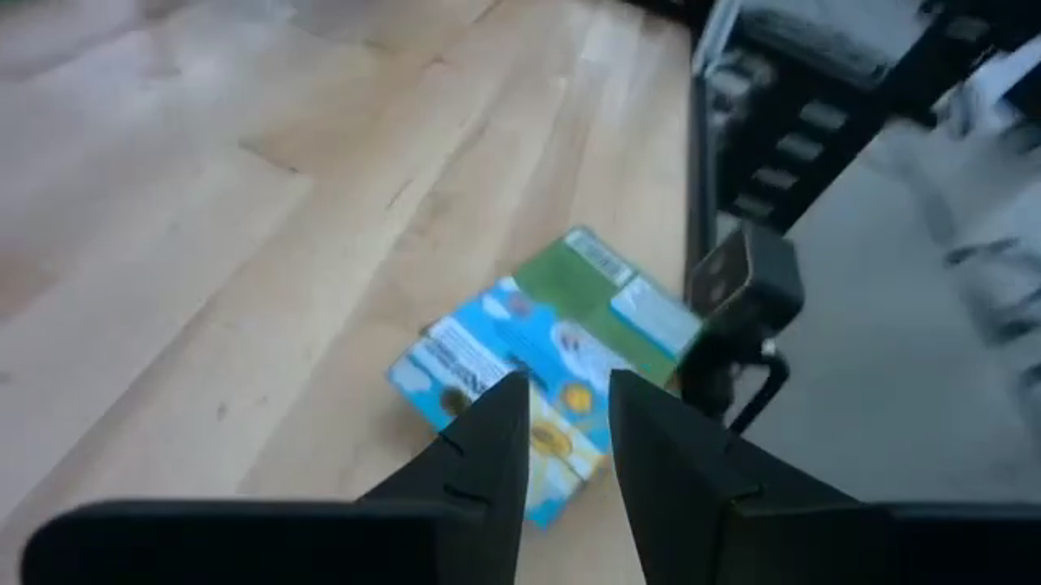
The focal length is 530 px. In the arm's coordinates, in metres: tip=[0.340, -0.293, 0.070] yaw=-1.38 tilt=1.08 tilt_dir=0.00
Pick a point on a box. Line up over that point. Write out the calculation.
Box: at (573, 319)
Spot straight below the gripper: (465, 519)
Gap right in the picture ≈ 0.030 m
Gap up in the picture ≈ 0.070 m
Picture right, in the arm's axes = (cos(yaw), sin(yaw)) = (cos(-1.38), sin(-1.38)) = (0.190, -0.982)
Picture up, in the arm's axes = (-sin(yaw), cos(yaw)) = (0.982, 0.190)
Move = gap right · picture right + gap up · picture up = 0.030 · (0.190, -0.982) + 0.070 · (0.982, 0.190) = (0.074, -0.016) m
Goal = tip + move = (0.340, -0.293) + (0.074, -0.016) = (0.414, -0.309) m
Distance to move = √(0.074² + (-0.016)²) = 0.076 m
Already lined up (within 0.02 m)? 0.076 ≥ 0.02, so no
